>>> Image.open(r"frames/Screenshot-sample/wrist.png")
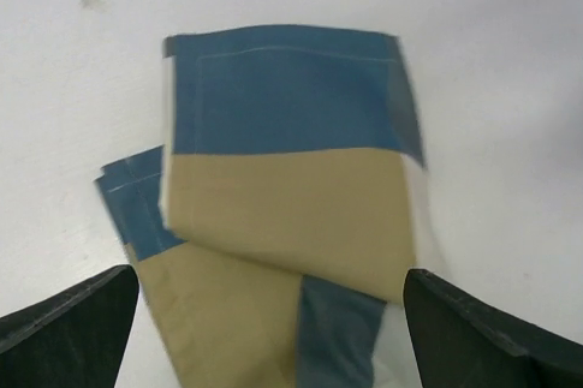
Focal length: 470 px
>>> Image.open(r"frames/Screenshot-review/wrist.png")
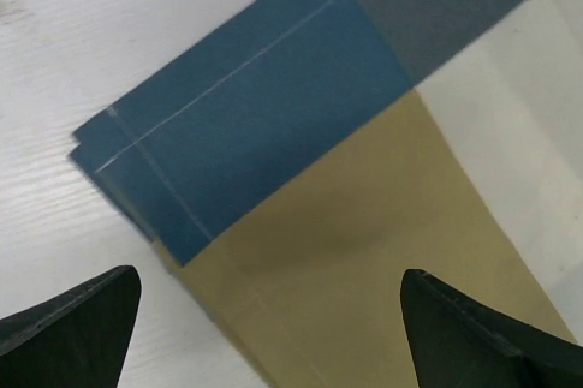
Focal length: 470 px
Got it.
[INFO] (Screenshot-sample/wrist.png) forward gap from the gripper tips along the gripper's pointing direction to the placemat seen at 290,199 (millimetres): 163
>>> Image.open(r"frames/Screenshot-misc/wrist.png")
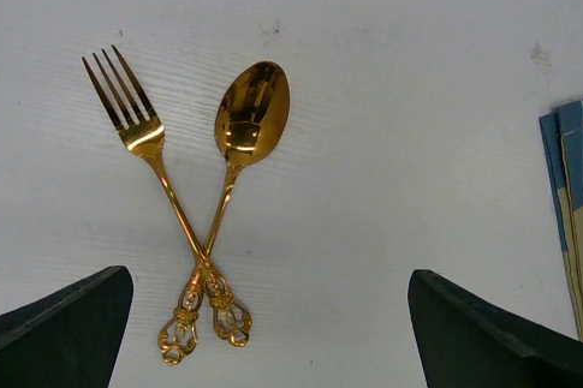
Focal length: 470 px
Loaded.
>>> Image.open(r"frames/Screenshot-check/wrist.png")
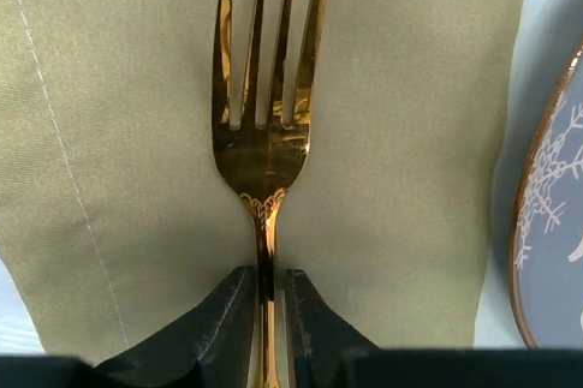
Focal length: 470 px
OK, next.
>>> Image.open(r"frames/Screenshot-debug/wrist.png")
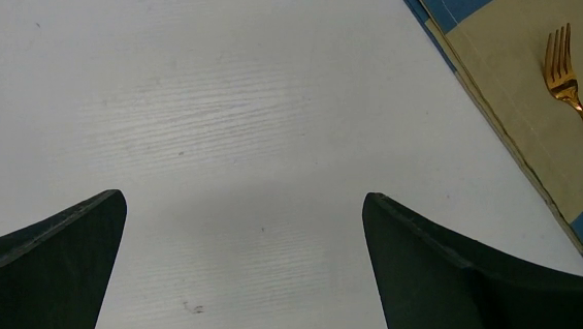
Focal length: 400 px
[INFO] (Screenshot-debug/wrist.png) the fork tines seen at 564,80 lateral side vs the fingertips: right
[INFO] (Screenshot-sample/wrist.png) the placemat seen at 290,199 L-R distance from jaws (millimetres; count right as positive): 7
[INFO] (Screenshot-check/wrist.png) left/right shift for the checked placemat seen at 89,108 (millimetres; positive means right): -42
